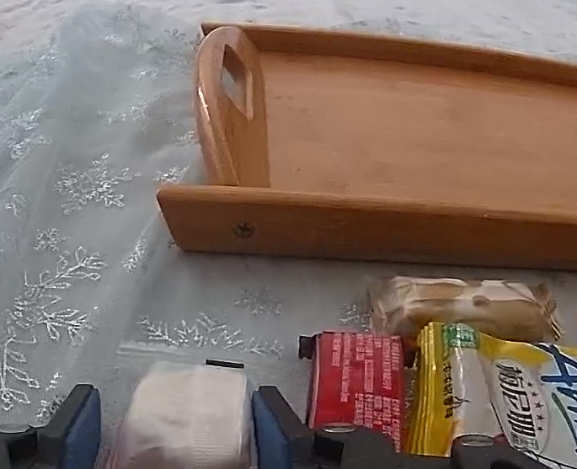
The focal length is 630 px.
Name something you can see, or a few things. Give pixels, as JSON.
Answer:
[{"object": "clear packet", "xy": [184, 434]}]

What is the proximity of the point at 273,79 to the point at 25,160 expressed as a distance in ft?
0.60

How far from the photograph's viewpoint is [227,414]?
0.499ft

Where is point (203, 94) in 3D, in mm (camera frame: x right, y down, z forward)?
(-37, -63, 276)

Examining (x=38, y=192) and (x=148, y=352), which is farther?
(x=38, y=192)

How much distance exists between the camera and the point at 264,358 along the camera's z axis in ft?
0.64

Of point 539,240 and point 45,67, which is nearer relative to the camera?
point 539,240

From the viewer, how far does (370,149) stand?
31.4cm

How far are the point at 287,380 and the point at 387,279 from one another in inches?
2.13

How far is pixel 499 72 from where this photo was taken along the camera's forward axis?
45.4 centimetres

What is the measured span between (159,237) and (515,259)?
142mm

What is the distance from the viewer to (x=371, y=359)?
0.17 m

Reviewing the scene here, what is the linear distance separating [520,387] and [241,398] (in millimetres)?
82

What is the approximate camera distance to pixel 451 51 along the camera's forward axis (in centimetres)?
44.7

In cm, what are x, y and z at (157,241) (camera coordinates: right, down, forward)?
(-4.9, 0.2, 23.5)

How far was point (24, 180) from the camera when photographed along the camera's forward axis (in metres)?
0.24

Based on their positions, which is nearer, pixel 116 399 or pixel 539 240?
pixel 116 399

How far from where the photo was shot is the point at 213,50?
1.066 feet
